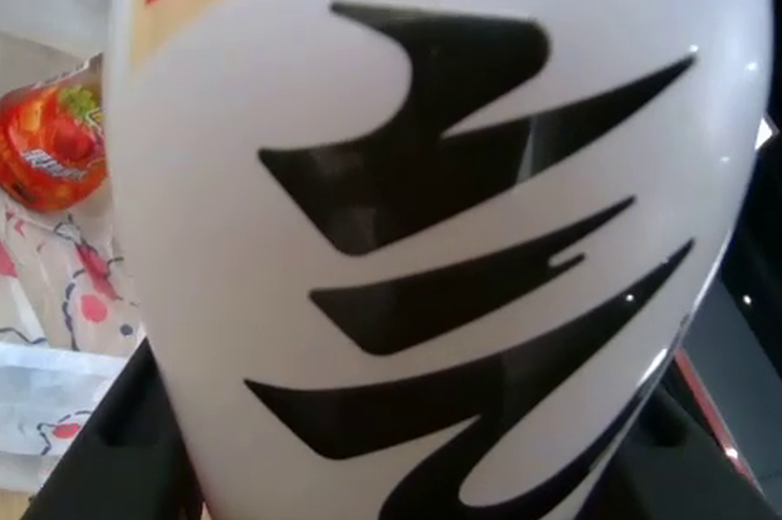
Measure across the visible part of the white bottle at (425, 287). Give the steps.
True span ≈ 6.1 cm
Endpoints: (139, 287), (705, 287)
Span in the image = 705 − 139 = 566 px
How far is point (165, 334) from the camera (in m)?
0.065
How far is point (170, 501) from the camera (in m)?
0.074
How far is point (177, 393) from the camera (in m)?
0.071
